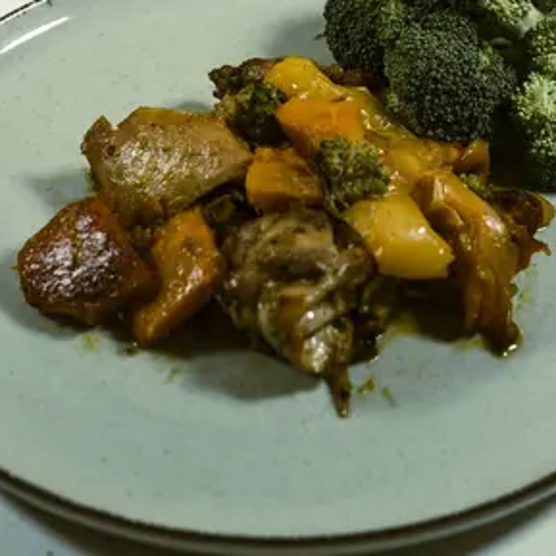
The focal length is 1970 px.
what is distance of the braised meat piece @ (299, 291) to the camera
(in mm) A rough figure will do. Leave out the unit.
526

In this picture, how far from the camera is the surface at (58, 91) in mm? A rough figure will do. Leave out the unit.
639

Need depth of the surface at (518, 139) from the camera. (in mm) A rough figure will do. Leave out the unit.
599

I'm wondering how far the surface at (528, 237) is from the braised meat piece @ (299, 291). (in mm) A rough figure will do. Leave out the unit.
78

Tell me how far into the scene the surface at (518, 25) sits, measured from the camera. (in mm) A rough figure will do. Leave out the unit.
603

